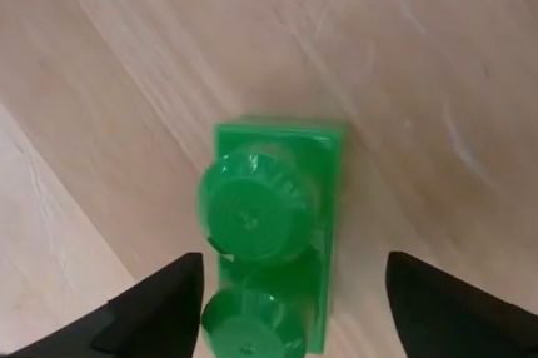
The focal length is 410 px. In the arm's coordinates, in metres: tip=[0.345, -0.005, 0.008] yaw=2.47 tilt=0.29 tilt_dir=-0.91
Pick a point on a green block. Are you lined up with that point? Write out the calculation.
Green block: pixel (270, 243)
Where the gripper would land: (301, 273)
Gap right in the picture ≈ -0.003 m
Gap up in the picture ≈ 0.017 m
Picture right, in the arm's axes = (cos(yaw), sin(yaw)) = (cos(2.47), sin(2.47)) = (-0.783, 0.622)
Picture up, in the arm's axes = (-sin(yaw), cos(yaw)) = (-0.622, -0.783)
Move = gap right × picture right + gap up × picture up = -0.003 × (-0.783, 0.622) + 0.017 × (-0.622, -0.783) = (-0.008, -0.015) m
Goal = tip + move = (0.345, -0.005) + (-0.008, -0.015) = (0.337, -0.020) m
Length of the move = √((-0.008)² + (-0.015)²) = 0.017 m
Lined up (within 0.02 m)? 0.017 < 0.02, so yes
